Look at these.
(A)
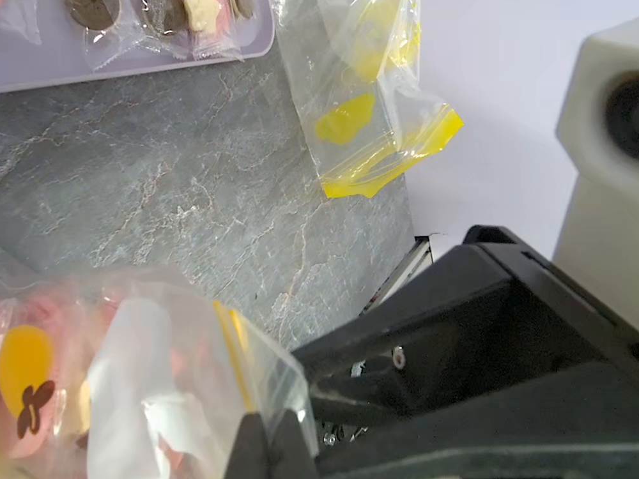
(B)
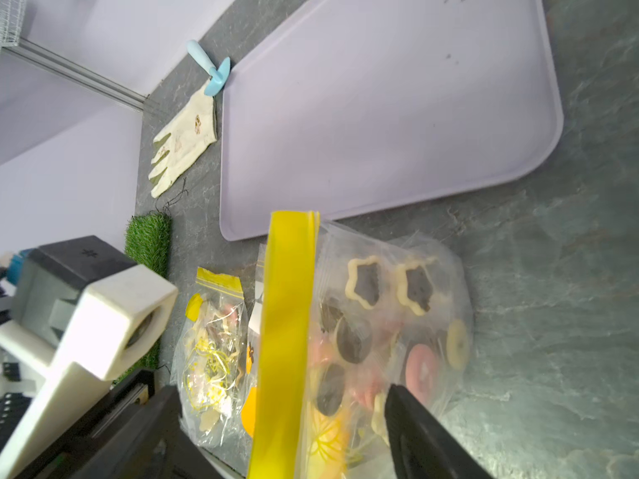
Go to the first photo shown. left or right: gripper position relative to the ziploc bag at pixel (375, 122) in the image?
left

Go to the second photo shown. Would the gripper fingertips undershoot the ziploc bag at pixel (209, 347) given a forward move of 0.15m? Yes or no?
yes

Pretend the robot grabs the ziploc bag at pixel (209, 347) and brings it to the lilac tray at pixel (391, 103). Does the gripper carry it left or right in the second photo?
right

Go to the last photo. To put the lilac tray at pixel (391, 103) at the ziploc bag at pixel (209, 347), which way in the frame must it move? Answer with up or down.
down

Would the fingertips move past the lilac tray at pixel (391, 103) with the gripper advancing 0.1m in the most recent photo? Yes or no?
no

